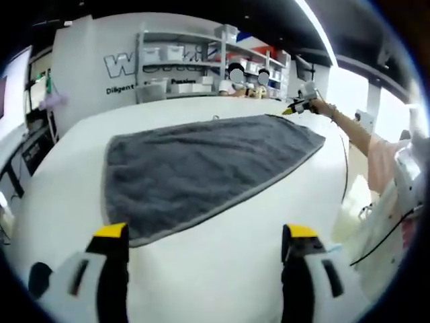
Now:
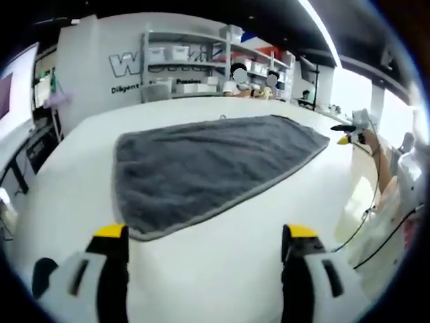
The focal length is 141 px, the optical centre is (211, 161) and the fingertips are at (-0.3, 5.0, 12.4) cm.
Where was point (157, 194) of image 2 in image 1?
[145, 199]
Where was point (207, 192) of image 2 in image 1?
[195, 197]
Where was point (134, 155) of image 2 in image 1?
[125, 157]
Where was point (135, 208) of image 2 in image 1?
[122, 214]
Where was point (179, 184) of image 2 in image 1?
[168, 188]
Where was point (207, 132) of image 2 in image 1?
[198, 133]
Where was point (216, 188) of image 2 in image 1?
[204, 193]
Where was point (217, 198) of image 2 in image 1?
[205, 204]
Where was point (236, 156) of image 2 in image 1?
[227, 158]
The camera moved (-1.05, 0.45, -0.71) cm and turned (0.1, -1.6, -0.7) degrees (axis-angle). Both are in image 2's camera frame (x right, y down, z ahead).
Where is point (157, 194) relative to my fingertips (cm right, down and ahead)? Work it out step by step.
In image 1: (145, 199)
Lens distortion: small
Corrected for the turn = (145, 199) rotated by (-0.1, 1.6, 0.7) degrees = (149, 198)
Shift in x = 149 - 157 = -8 px, too small to triangulate
Estimated depth ≈ 16.3 cm
Right of the camera ≈ -6.6 cm
Down from the camera ≈ 4.1 cm
Offset = (right, down, depth) - fingertips = (-6.6, 4.1, 16.3) - (-0.3, 5.0, 12.4) = (-6.3, -0.9, 3.9) cm
Is that point where the fingertips would close? no
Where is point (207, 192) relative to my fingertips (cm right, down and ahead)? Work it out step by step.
In image 1: (195, 197)
Lens distortion: small
Corrected for the turn = (195, 197) rotated by (-0.1, 1.6, 0.7) degrees = (199, 197)
Shift in x = 199 - 207 = -8 px, too small to triangulate
Estimated depth ≈ 17.6 cm
Right of the camera = (x - centre x) · depth / focal length = (207 - 211) · 17.6 / 141 = -0.5 cm
Down from the camera = (y - centre y) · depth / focal length = (192 - 161) · 17.6 / 141 = 3.9 cm
Offset = (right, down, depth) - fingertips = (-0.5, 3.9, 17.6) - (-0.3, 5.0, 12.4) = (-0.2, -1.1, 5.2) cm
Is that point where the fingertips would close? no
